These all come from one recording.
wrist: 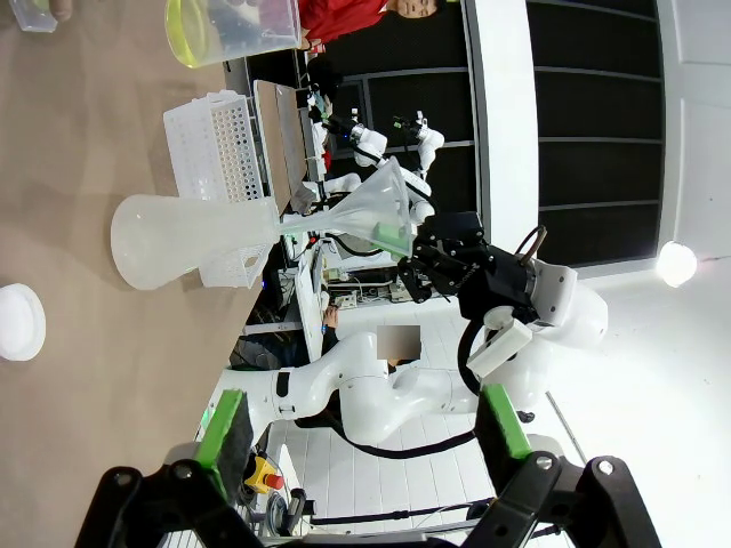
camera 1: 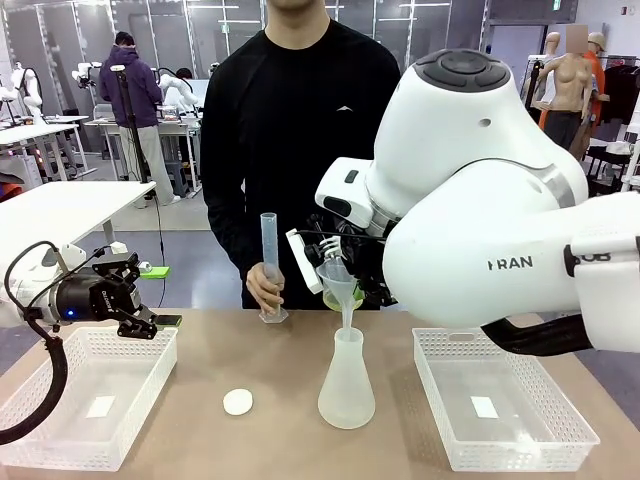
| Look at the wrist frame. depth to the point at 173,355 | 0.5 meters |
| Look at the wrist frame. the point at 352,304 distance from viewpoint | 5.1 meters |
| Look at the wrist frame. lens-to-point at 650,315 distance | 4.0 meters |
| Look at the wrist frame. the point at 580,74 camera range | 3.9 meters |
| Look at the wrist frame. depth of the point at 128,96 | 0.4 meters |
